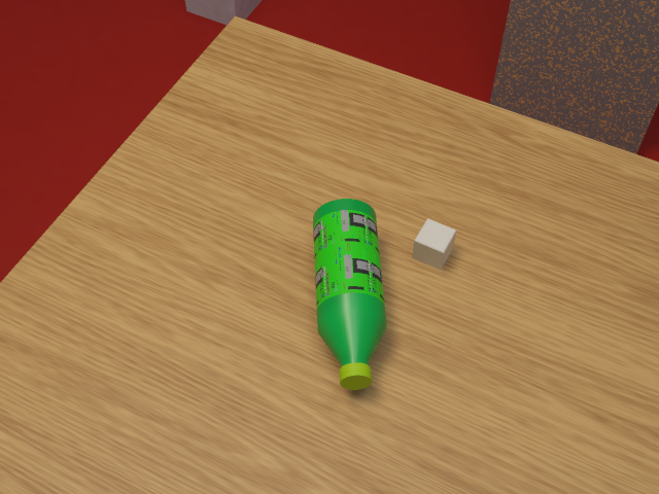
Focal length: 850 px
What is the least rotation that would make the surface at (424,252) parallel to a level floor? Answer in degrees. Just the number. 90
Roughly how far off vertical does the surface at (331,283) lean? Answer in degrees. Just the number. 55
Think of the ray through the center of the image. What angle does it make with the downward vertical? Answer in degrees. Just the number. 36
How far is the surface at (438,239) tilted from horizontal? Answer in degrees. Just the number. 0
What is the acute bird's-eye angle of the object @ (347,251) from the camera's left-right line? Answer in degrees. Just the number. 87
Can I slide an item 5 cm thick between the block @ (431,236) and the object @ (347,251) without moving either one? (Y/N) N
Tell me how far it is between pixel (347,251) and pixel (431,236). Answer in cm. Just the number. 10
